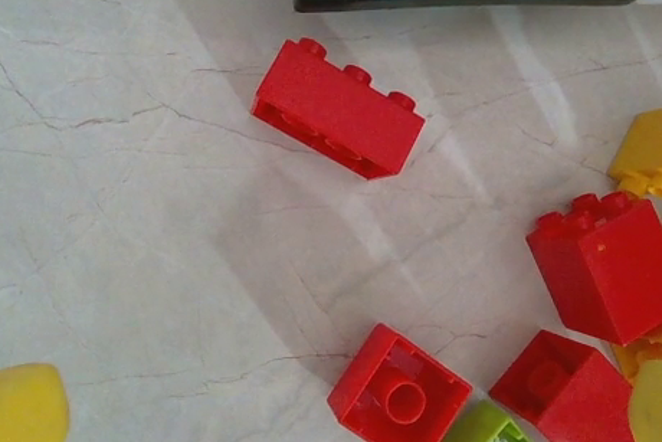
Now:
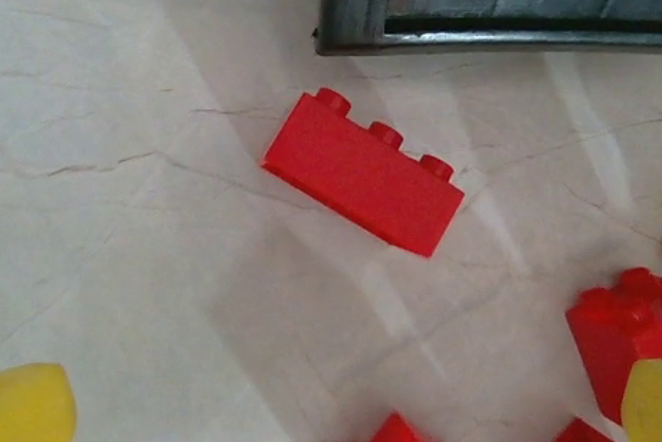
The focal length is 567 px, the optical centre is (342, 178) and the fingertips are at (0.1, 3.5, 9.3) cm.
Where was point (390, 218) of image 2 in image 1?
[365, 142]
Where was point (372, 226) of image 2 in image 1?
[350, 152]
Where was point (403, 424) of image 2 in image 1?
[386, 327]
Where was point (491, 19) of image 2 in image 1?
out of view
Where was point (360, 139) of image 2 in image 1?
[336, 77]
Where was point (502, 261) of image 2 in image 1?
[468, 193]
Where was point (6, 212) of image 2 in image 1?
[39, 159]
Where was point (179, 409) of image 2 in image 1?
[191, 327]
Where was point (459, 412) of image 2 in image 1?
[437, 326]
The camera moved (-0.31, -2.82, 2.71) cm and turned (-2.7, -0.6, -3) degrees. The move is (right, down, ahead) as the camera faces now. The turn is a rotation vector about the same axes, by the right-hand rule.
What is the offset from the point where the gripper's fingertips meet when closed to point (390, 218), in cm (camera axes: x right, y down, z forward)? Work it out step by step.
In image 1: (365, 142)
Lens distortion: small
Without the rotation = (365, 142) rotated by (2.7, 0.6, 3) degrees = (374, 116)
Disparity in y = 116 - 218 = -102 px
Pixels from centre = 116 - 178 = -62 px
Depth = (focal length * move down - pixels from centre * move ahead) / disparity = (567 * (-2.82) - (-62) * 2.71) / (-102) = (-1598.94 - (-168.02)) / (-102) = -1430.92 / (-102) = 14.0 cm
Right of the camera = (x - centre x) * depth / focal length = (390 - 342) * 14.0 / 567 = 1.2 cm
Down from the camera = (y - centre y) * depth / focal length = (218 - 178) * 14.0 / 567 = 1.0 cm
From the fingertips = (right, down, depth) - fingertips = (1.2, 1.0, 14.0) - (0.1, 3.5, 9.3) = (1.1, -2.5, 4.7) cm
Would the fingertips close on that exact spot? no
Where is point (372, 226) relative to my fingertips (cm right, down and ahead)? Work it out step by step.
In image 1: (350, 152)
Lens distortion: small
Without the rotation = (350, 152) rotated by (2.7, 0.6, 3) degrees = (358, 126)
Disparity in y = 126 - 226 = -100 px
Pixels from centre = 126 - 178 = -52 px
Depth = (focal length * move down - pixels from centre * move ahead) / disparity = (567 * (-2.82) - (-52) * 2.71) / (-100) = (-1598.94 - (-140.92)) / (-100) = -1458.02 / (-100) = 14.6 cm
Right of the camera = (x - centre x) * depth / focal length = (372 - 342) * 14.6 / 567 = 0.8 cm
Down from the camera = (y - centre y) * depth / focal length = (226 - 178) * 14.6 / 567 = 1.2 cm
From the fingertips = (right, down, depth) - fingertips = (0.8, 1.2, 14.6) - (0.1, 3.5, 9.3) = (0.7, -2.3, 5.3) cm
Would the fingertips close on that exact spot? no
